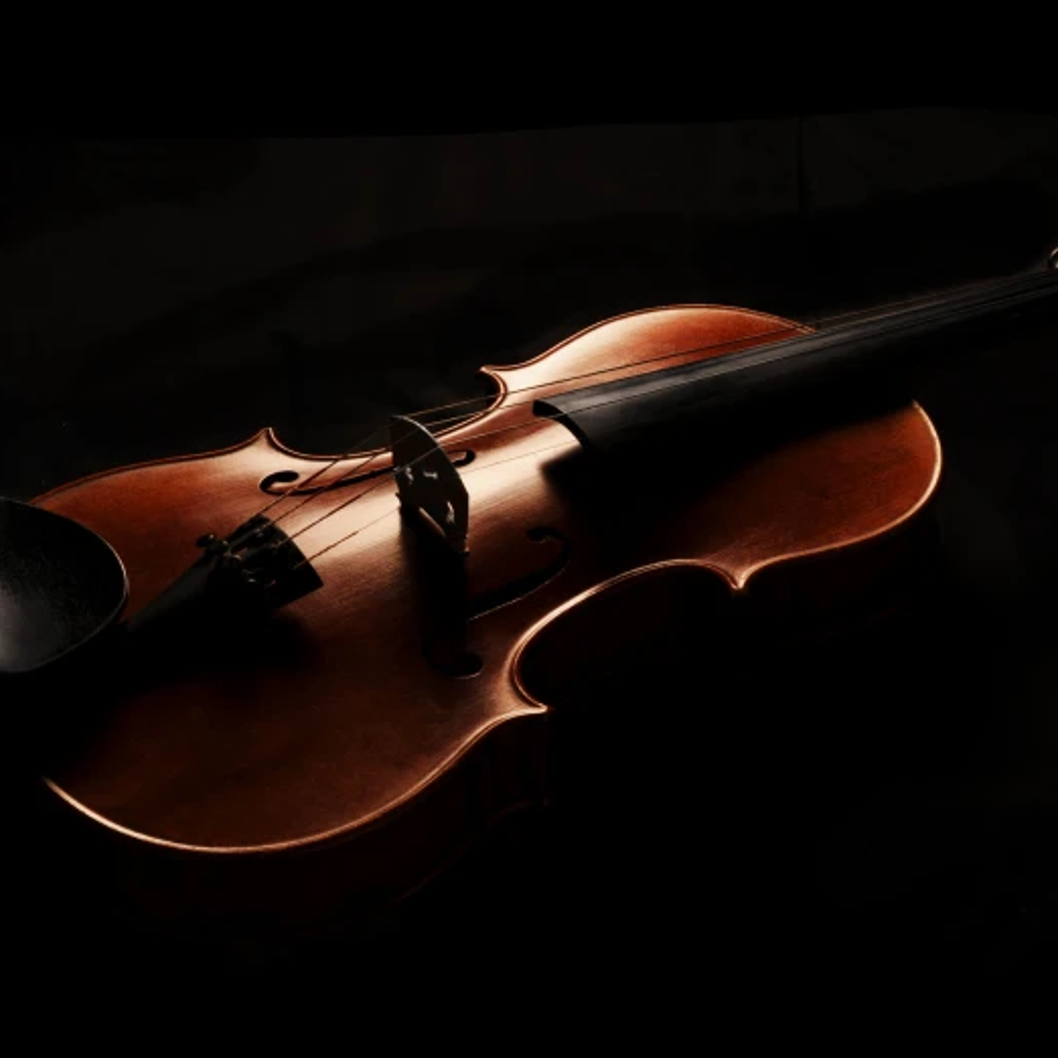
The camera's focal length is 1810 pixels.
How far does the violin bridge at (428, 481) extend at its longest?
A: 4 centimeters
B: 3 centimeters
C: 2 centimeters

A

